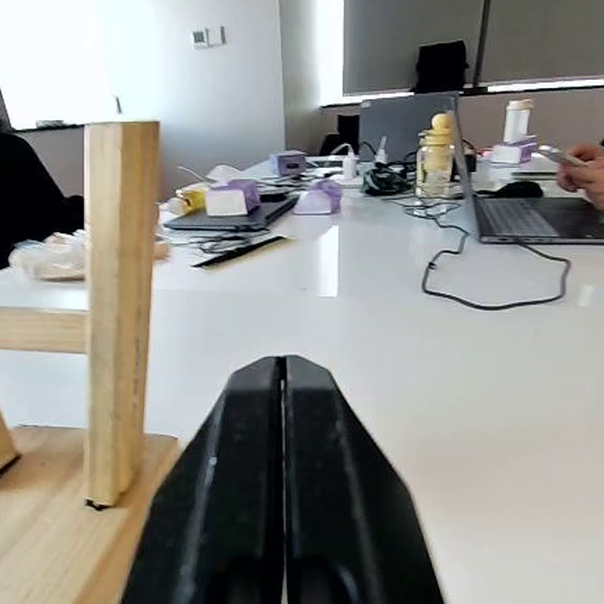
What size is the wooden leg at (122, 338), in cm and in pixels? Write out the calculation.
Actual size ≈ 20.2 cm
Opposite edges: (122, 125), (122, 492)
Size in the image = 492 - 125 = 367 px
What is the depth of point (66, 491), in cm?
26.5
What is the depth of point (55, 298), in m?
0.623
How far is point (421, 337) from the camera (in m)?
0.461
